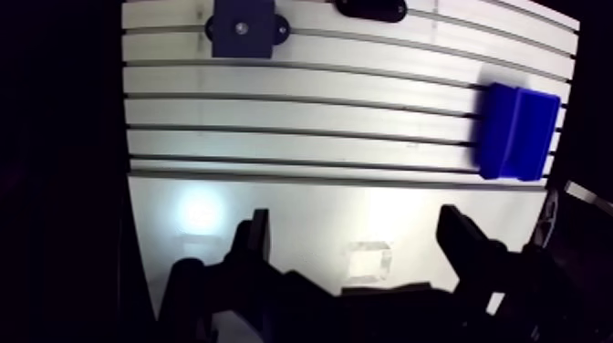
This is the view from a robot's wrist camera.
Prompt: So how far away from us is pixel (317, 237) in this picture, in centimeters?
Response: About 59.6 centimeters.

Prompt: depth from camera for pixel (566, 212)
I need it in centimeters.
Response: About 182.4 centimeters.

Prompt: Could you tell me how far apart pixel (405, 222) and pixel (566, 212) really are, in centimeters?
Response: About 206.8 centimeters.

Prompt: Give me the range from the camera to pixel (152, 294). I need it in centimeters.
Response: About 62.9 centimeters.

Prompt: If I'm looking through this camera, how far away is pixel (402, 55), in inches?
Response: About 19.1 inches.

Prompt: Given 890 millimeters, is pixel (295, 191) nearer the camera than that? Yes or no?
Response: Yes.

